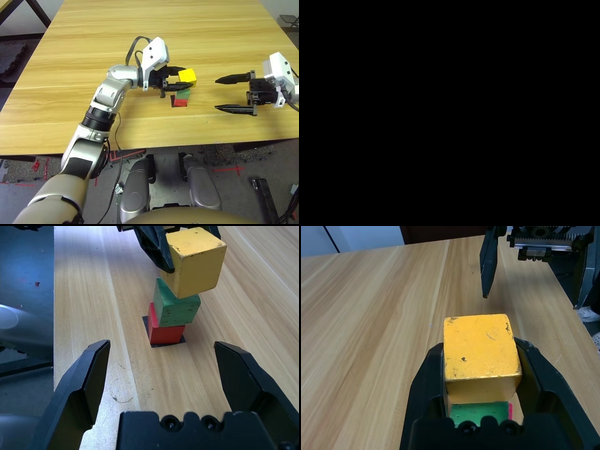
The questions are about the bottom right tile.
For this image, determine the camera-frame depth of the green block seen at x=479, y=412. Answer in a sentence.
Along the camera's viewing axis, the green block seen at x=479, y=412 is 0.129m out.
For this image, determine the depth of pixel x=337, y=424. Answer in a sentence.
Along the camera's viewing axis, pixel x=337, y=424 is 0.223m out.
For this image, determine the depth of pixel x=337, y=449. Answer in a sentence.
Along the camera's viewing axis, pixel x=337, y=449 is 0.204m out.
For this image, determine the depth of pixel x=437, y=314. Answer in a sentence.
Along the camera's viewing axis, pixel x=437, y=314 is 0.335m out.
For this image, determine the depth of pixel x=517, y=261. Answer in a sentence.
Along the camera's viewing axis, pixel x=517, y=261 is 0.422m out.
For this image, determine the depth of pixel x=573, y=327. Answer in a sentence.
Along the camera's viewing axis, pixel x=573, y=327 is 0.276m out.
